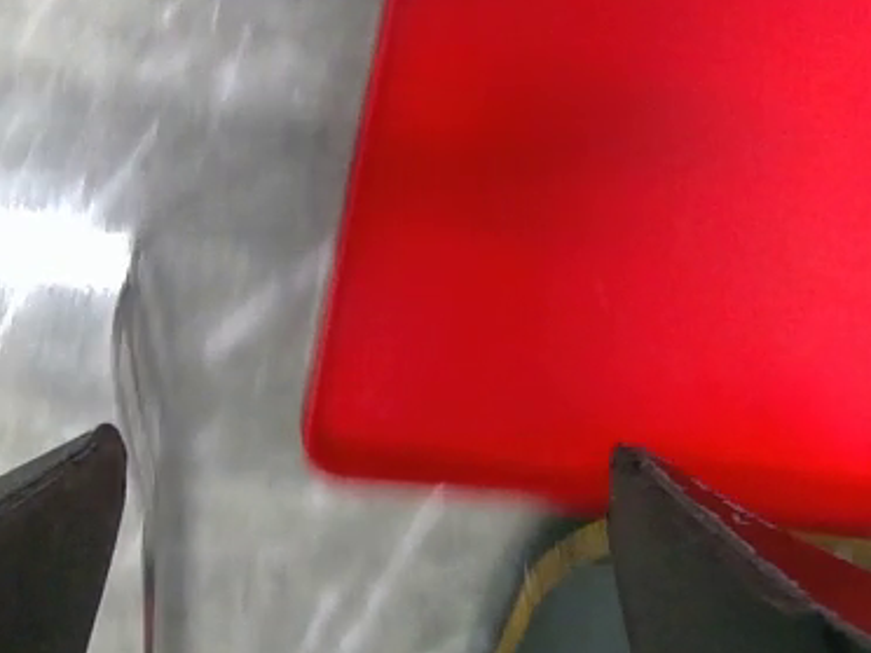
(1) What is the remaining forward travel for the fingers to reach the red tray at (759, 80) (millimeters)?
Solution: About 109 millimetres
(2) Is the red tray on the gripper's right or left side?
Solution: Right
